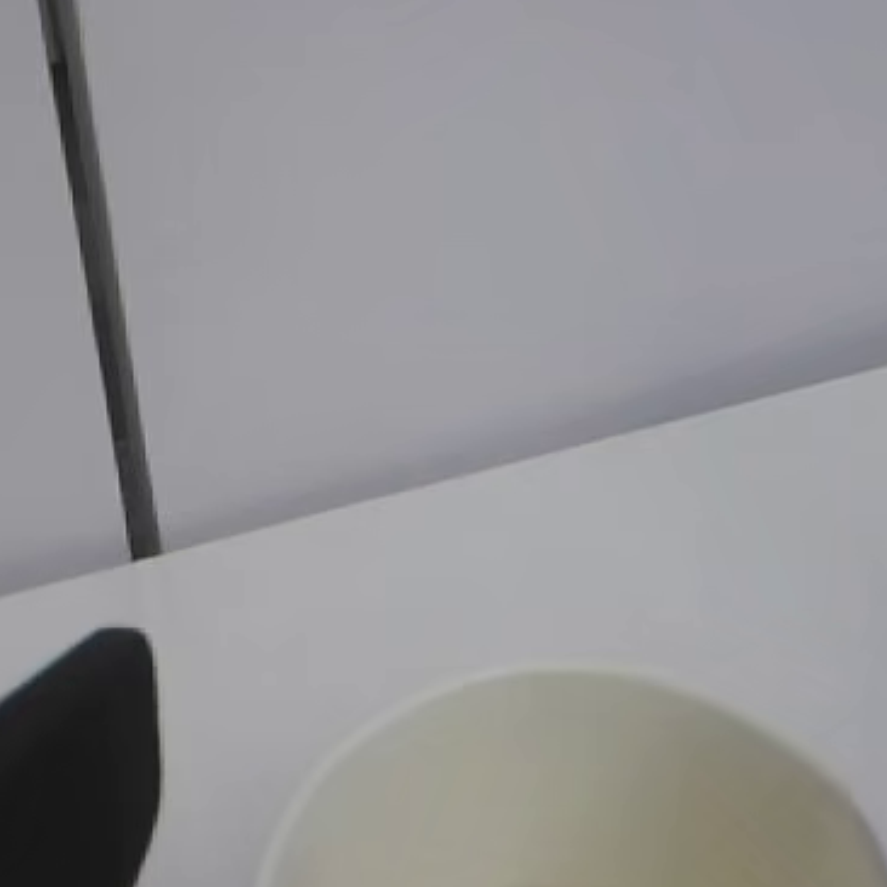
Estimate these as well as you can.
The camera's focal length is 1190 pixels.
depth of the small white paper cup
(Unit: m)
0.179m.
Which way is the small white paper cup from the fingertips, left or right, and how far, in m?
Right 0.004m.
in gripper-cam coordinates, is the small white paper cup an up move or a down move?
Down.
